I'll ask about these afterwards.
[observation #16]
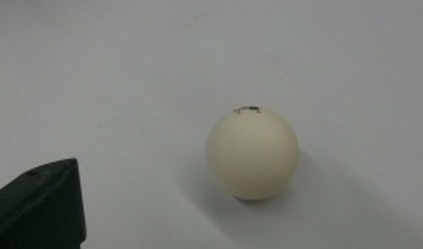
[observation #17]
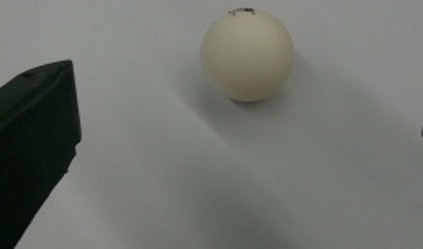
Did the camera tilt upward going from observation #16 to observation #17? No
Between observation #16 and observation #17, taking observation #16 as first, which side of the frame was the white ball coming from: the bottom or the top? The bottom
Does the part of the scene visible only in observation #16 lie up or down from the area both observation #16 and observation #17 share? Up
